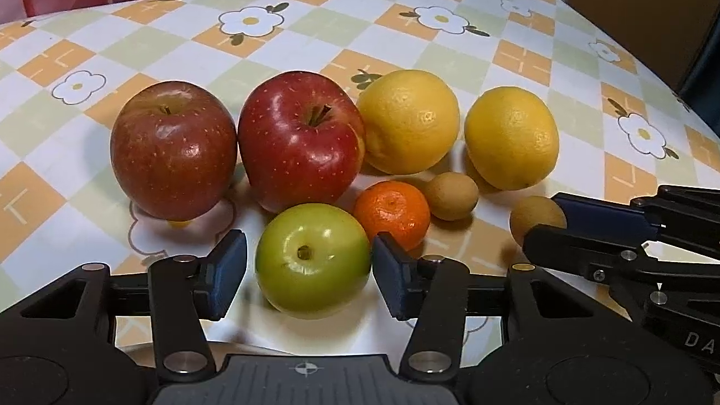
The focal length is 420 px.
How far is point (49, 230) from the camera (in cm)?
18.5
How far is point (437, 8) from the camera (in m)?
0.385
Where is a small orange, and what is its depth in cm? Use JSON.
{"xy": [393, 206], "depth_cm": 17.8}
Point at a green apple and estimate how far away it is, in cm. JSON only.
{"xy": [313, 251], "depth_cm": 14.5}
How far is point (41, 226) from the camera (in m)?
0.186
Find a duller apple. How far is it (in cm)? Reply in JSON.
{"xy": [172, 146], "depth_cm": 16.7}
